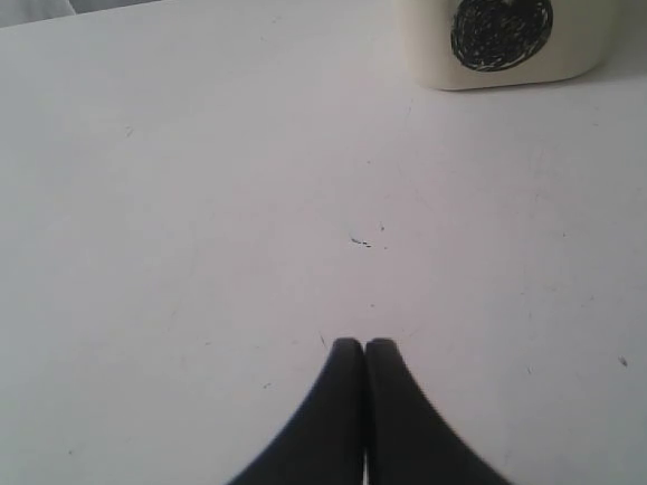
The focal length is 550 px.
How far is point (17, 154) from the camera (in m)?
0.512
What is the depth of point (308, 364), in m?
0.288
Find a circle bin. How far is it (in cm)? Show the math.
Location: (502, 35)
Opposite edges: (403, 39), (610, 39)
Size in the image = 610 − 403 = 207 px
True size ≈ 16.1 cm
Distance from the camera = focal length × true size ÷ size in the image = 550 × 16.1 ÷ 207 = 42.8 cm
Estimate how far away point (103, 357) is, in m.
0.317
